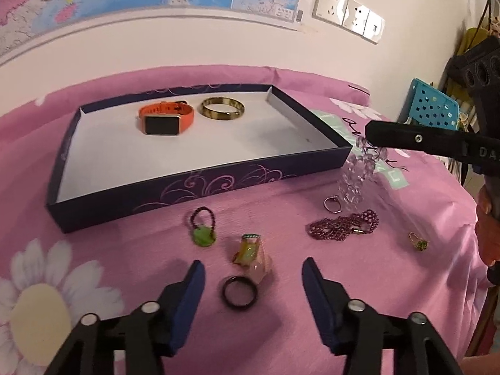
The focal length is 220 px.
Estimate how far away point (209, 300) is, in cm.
12.4
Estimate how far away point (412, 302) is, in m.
0.140
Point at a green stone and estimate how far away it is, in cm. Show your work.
Pixel: (204, 237)
Opposite edges: (196, 227), (210, 245)
Span in pixels = sqrt((210 - 196)**2 + (245 - 227)**2) = 23 px
Actual span ~ 1.6 cm
Depth = focal length * actual span / span in pixels = 220 * 1.6 / 23 = 15.3 cm
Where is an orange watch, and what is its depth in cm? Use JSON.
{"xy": [163, 118], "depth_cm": 21.1}
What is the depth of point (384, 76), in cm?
52.7
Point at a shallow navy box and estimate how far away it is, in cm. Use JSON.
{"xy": [111, 172], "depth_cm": 17.4}
